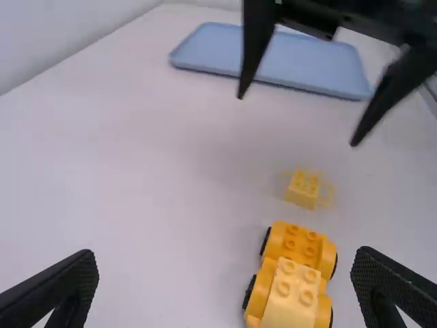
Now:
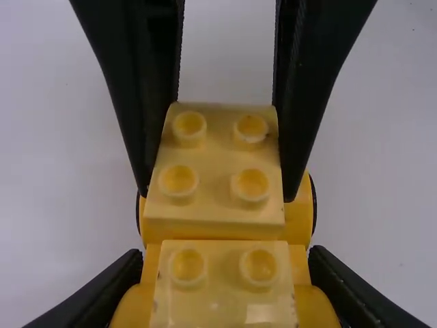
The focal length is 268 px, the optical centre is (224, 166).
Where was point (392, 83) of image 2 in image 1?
[394, 208]
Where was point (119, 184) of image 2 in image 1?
[245, 223]
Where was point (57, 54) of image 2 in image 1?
[213, 145]
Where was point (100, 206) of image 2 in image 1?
[236, 231]
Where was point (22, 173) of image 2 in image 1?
[201, 206]
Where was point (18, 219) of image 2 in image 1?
[201, 227]
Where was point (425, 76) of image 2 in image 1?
[414, 208]
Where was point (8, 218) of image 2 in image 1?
[197, 225]
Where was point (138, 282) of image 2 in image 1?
on the gripper
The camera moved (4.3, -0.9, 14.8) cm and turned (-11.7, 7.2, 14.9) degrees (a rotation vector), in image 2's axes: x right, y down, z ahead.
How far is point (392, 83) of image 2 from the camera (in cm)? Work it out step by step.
In image 1: (394, 208)
Lens distortion: small
Without the rotation = (394, 208) rotated by (11.7, -7.2, -14.9) degrees = (349, 114)
Parallax in x = 349 - 392 = -43 px
Pixels from centre = 349 - 224 = 125 px
Depth = (focal length × move right - pixels from centre × move ahead) / parallax = (268 × 4.3 - 125 × 14.8) / (-43) = (1152.4 - 1850) / (-43) = -697.6 / (-43) = 16.2 cm
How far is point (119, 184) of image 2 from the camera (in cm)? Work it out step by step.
In image 1: (245, 223)
Lens distortion: small
Without the rotation = (245, 223) rotated by (11.7, -7.2, -14.9) degrees = (218, 165)
Parallax in x = 218 - 119 = 99 px
Pixels from centre = 218 - 224 = -6 px
Depth = (focal length × move right - pixels from centre × move ahead) / parallax = (268 × 4.3 - (-6) × 14.8) / 99 = (1152.4 - (-88.8)) / 99 = 1241.2 / 99 = 12.5 cm
